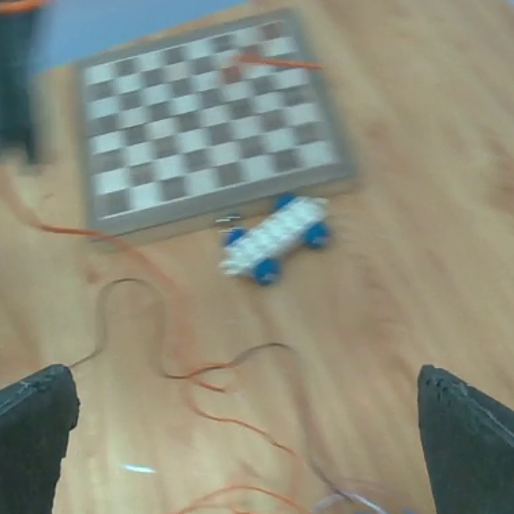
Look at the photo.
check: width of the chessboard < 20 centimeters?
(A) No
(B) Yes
A
